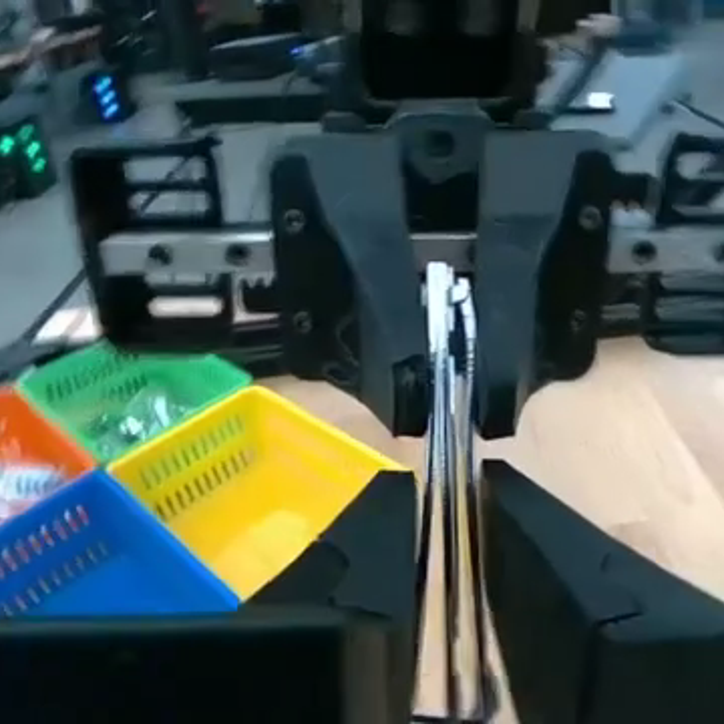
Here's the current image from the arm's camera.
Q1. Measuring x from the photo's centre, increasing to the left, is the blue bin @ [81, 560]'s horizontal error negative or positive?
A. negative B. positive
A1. B

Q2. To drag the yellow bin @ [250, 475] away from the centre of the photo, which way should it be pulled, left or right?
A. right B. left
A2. B

